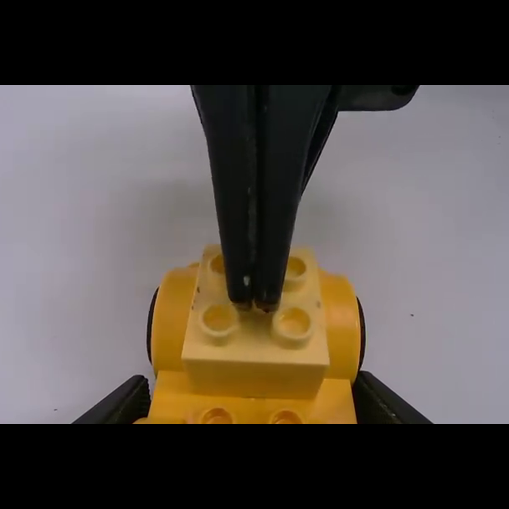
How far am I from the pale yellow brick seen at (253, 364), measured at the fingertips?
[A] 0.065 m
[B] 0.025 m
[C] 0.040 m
B
